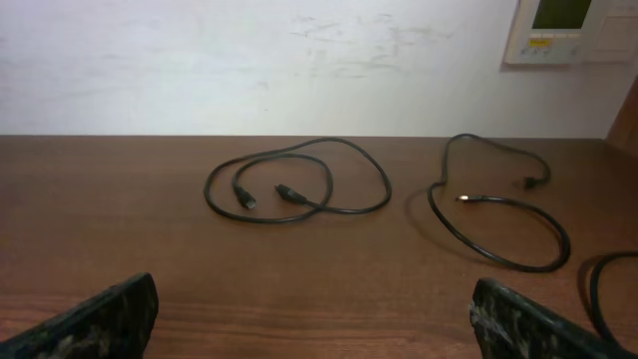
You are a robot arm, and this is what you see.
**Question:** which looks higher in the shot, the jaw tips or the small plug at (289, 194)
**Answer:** The small plug at (289, 194).

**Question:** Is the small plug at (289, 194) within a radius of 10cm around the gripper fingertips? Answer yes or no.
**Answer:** No.

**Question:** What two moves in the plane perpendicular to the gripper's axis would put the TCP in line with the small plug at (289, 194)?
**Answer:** Left 3.8cm / down 12.9cm.

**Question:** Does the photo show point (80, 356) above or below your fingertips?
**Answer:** Below.

